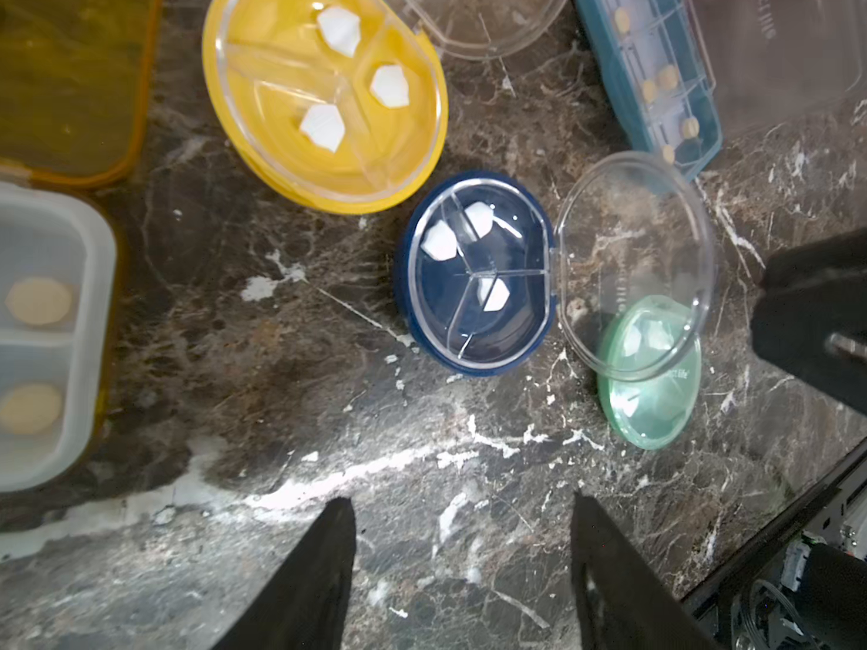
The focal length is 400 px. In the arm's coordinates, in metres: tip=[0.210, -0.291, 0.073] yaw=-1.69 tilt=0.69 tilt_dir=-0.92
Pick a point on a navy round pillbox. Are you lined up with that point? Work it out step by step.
Navy round pillbox: pixel (475, 273)
Spot straight below the gripper: (374, 440)
Gap right in the image ≈ 0.038 m
Gap up in the image ≈ 0.059 m
Image right, in the arm's axes = (cos(yaw), sin(yaw)) = (cos(-1.69), sin(-1.69)) = (-0.119, -0.993)
Image up, in the arm's axes = (-sin(yaw), cos(yaw)) = (0.993, -0.119)
Move = gap right × image right + gap up × image up = 0.038 × (-0.119, -0.993) + 0.059 × (0.993, -0.119) = (0.054, -0.045) m
Goal = tip + move = (0.210, -0.291) + (0.054, -0.045) = (0.264, -0.336) m
Distance to move = √(0.054² + (-0.045)²) = 0.070 m
Lined up (within 0.02 m)? 0.070 ≥ 0.02, so no
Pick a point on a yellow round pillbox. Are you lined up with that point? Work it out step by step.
Yellow round pillbox: pixel (322, 78)
Spot straight below the gripper: (374, 440)
Gap right in the image ≈ -0.020 m
Gap up in the image ≈ 0.118 m
Image right, in the arm's axes = (cos(yaw), sin(yaw)) = (cos(-1.69), sin(-1.69)) = (-0.119, -0.993)
Image up, in the arm's axes = (-sin(yaw), cos(yaw)) = (0.993, -0.119)
Move = gap right × image right + gap up × image up = -0.020 × (-0.119, -0.993) + 0.118 × (0.993, -0.119) = (0.120, 0.006) m
Goal = tip + move = (0.210, -0.291) + (0.120, 0.006) = (0.330, -0.285) m
Distance to move = √(0.120² + 0.006²) = 0.120 m
Lined up (within 0.02 m)? 0.120 ≥ 0.02, so no
